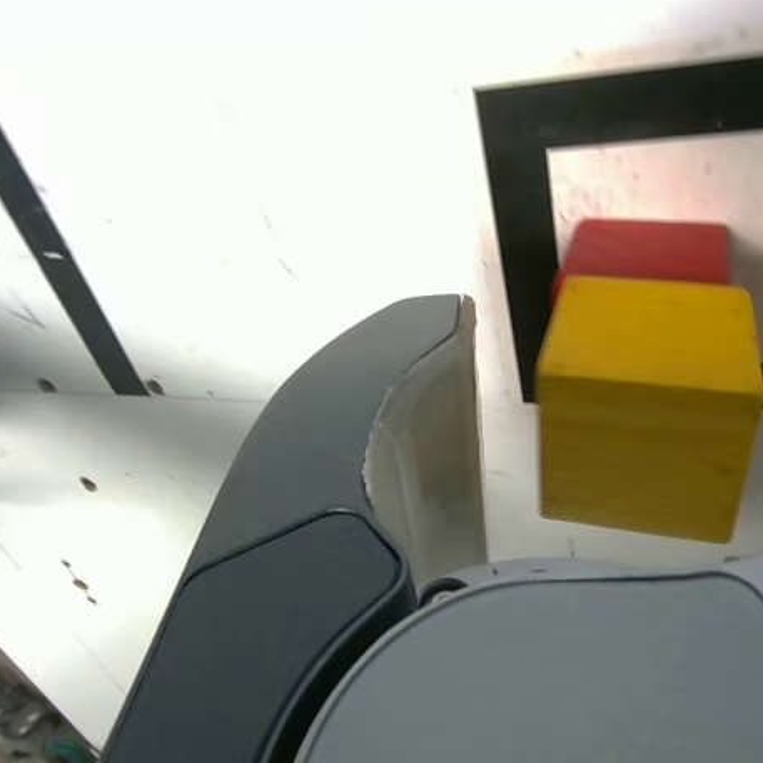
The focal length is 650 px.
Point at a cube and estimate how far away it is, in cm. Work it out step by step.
Position in the image: (626, 249)
Edge pixels: (565, 260), (726, 244)
Span in the image = sqrt((726 - 565)**2 + (260 - 244)**2) = 162 px
Actual span ~ 4.2 cm
Distance from the camera = focal length * actual span / span in the image = 650 * 4.2 / 162 = 16.9 cm
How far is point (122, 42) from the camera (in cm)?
19.4
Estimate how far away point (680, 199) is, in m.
0.177
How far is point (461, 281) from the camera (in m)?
0.210
